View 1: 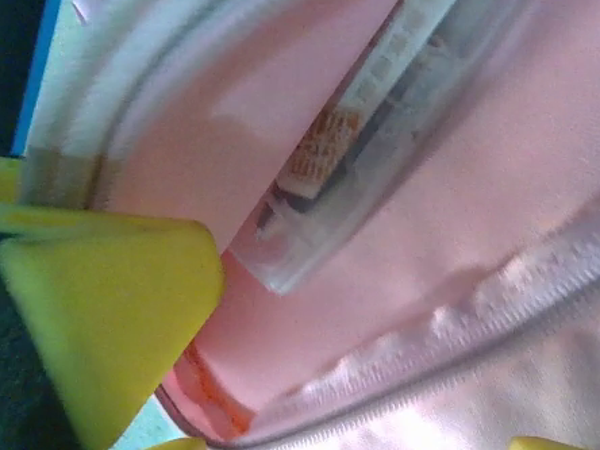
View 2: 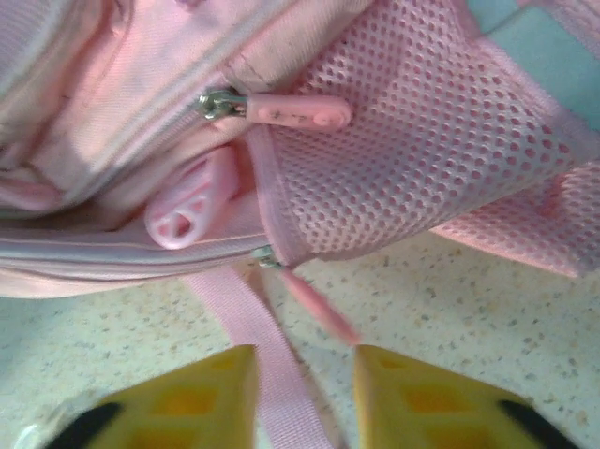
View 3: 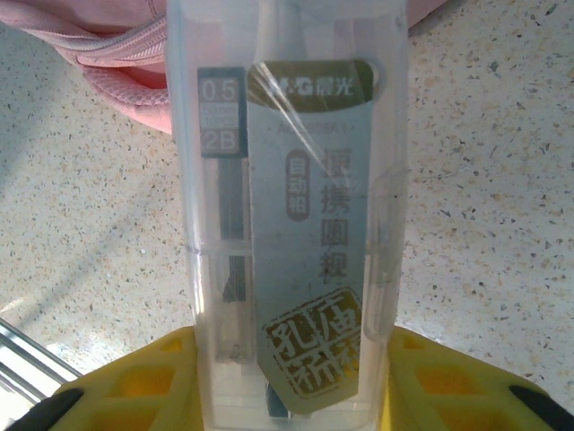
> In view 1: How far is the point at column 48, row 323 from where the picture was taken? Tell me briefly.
Estimated at 0.072 meters.
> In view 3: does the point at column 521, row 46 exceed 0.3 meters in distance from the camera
No.
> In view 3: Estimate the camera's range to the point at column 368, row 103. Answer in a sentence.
It's roughly 0.061 meters from the lens.
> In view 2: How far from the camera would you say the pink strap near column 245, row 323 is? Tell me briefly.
0.177 meters.
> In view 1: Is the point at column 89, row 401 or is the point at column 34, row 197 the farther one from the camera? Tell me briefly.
Looks like the point at column 34, row 197.
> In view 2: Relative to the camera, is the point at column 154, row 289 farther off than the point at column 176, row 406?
Yes.
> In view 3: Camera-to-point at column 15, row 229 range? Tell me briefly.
0.299 meters from the camera.
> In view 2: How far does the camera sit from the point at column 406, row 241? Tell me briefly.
Approximately 0.156 meters.
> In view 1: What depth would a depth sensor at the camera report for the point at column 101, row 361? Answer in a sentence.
It's 0.079 meters away.
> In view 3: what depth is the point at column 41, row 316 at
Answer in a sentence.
The depth is 0.300 meters.
